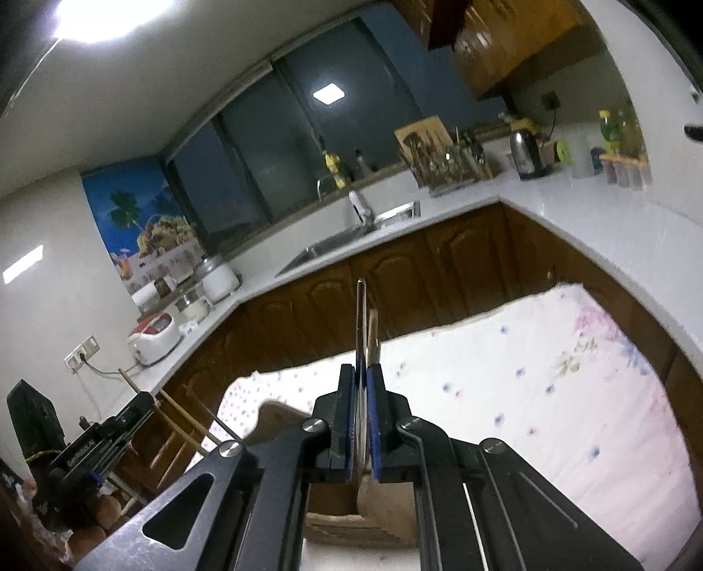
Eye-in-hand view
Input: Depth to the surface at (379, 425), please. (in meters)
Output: 0.077 metres
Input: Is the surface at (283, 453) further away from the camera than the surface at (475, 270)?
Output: no
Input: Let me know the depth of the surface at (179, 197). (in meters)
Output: 1.937 metres
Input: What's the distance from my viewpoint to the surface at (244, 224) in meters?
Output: 2.042 metres
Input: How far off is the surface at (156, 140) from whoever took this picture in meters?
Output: 1.508 metres
